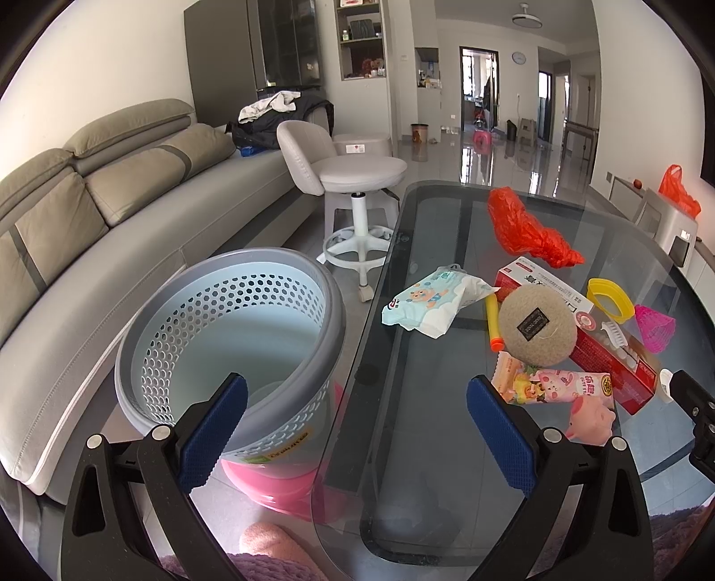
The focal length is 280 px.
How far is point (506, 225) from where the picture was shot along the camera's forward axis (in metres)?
0.304

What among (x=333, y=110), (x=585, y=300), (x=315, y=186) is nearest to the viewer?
(x=585, y=300)

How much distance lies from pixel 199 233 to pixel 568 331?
0.670m

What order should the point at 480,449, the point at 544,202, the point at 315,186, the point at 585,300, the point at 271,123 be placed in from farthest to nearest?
the point at 271,123, the point at 315,186, the point at 544,202, the point at 585,300, the point at 480,449

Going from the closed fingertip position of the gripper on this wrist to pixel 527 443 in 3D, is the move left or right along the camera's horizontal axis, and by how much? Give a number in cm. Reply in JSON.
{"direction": "right", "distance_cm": 5.1}

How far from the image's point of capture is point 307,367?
192 millimetres

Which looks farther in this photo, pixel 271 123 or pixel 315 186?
pixel 271 123

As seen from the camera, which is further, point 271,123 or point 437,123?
point 437,123

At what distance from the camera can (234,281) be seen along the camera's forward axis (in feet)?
1.160

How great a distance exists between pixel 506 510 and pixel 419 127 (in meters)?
3.979

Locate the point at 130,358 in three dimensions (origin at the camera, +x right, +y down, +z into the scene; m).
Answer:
(-0.251, 0.065, 0.221)

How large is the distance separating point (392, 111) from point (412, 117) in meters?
1.672

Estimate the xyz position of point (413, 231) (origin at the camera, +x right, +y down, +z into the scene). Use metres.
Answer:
(0.083, -0.101, 0.394)

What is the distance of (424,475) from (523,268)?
22.0 cm

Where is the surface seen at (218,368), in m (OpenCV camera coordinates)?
(-0.217, 0.108, 0.381)

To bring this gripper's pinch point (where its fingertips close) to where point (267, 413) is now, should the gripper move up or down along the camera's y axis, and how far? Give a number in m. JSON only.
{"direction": "down", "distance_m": 0.042}

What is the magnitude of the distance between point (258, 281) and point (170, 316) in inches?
5.28

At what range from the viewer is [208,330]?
1.179 feet

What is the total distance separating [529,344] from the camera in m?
0.183

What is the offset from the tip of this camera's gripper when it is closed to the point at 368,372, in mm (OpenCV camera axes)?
(9, 25, 89)

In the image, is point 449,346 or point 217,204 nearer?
point 449,346

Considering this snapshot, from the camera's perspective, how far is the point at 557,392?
0.158m

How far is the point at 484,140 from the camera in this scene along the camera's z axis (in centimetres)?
343.5

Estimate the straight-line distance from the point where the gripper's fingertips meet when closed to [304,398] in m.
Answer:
0.074

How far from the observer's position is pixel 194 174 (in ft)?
3.157

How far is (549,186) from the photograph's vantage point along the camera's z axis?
2214 mm

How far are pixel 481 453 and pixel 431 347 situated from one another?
106 millimetres
